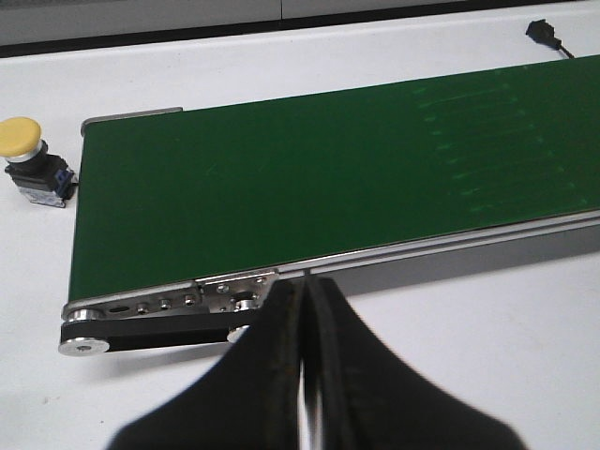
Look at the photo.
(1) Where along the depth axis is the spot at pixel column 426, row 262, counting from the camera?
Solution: 37.4 cm from the camera.
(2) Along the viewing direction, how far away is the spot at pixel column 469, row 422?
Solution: Its depth is about 6.0 cm.
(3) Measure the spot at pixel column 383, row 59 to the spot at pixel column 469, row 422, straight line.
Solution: Looks like 49.6 cm.
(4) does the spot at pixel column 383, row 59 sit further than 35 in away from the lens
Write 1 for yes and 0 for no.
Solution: 0
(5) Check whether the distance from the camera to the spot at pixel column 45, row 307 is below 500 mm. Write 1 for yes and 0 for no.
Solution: 1
